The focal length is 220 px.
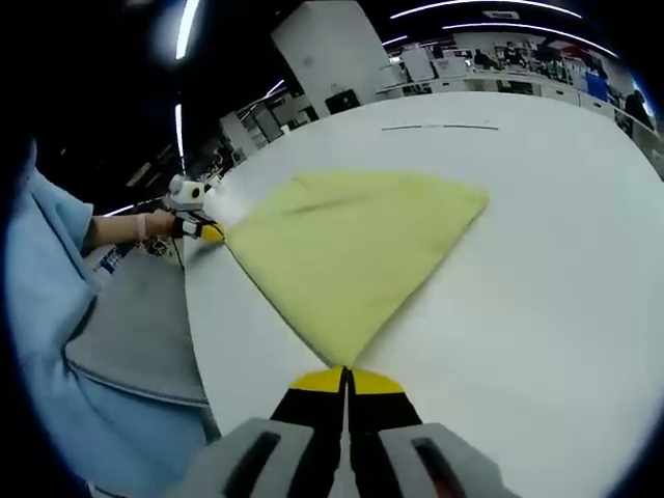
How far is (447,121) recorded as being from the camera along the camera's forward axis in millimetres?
360

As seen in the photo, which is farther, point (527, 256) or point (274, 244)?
point (274, 244)

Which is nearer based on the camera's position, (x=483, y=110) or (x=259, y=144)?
(x=483, y=110)

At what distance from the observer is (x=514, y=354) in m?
0.086

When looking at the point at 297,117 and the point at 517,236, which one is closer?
the point at 517,236

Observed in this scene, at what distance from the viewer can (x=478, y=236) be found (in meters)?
0.150

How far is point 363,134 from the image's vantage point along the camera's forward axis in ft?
1.622

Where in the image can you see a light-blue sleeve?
(47, 301)

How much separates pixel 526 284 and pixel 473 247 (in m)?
0.052

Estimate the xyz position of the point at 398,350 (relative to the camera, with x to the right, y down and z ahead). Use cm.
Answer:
(3.3, 5.2, 12.1)

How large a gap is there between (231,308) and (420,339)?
0.197 m

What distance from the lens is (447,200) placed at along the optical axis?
0.189m

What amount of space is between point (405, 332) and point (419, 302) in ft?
0.075

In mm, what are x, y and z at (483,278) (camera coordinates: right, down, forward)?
(95, 10, 126)

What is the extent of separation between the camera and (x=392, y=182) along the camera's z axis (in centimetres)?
25.4

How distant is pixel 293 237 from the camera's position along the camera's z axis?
25.5 cm

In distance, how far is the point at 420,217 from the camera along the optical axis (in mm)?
187

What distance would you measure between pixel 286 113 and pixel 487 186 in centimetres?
563.7
